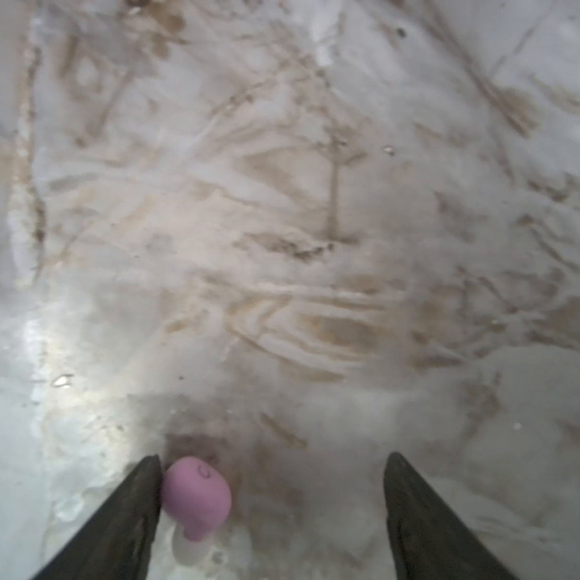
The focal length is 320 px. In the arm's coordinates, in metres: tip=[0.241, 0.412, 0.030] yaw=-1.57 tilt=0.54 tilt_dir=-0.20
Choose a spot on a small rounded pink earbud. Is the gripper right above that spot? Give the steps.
Small rounded pink earbud: pixel (195, 490)
Where the gripper would land: (271, 456)
Offset right in the picture ≈ -0.023 m
Offset up in the picture ≈ -0.004 m
Picture right, in the arm's axes = (cos(yaw), sin(yaw)) = (cos(-1.57), sin(-1.57)) = (0.001, -1.000)
Picture up, in the arm's axes = (-sin(yaw), cos(yaw)) = (1.000, 0.001)
Move = offset right * picture right + offset up * picture up = -0.023 * (0.001, -1.000) + (-0.004) * (1.000, 0.001) = (-0.004, 0.023) m
New position = tip + move = (0.241, 0.412) + (-0.004, 0.023) = (0.237, 0.435) m
Length of the move = sqrt((-0.004)^2 + 0.023^2) = 0.023 m
Lined up (within 0.02 m)? 0.023 >= 0.02, so no
